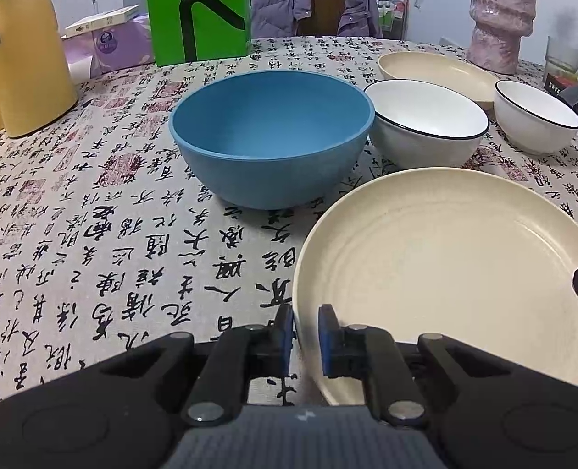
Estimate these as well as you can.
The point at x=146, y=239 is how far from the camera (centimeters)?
24.9

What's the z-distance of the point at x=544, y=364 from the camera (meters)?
0.150

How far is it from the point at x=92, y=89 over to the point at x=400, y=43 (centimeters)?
63.0

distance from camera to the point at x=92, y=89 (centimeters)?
49.5

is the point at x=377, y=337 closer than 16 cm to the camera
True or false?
true

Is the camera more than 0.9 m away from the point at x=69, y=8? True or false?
true

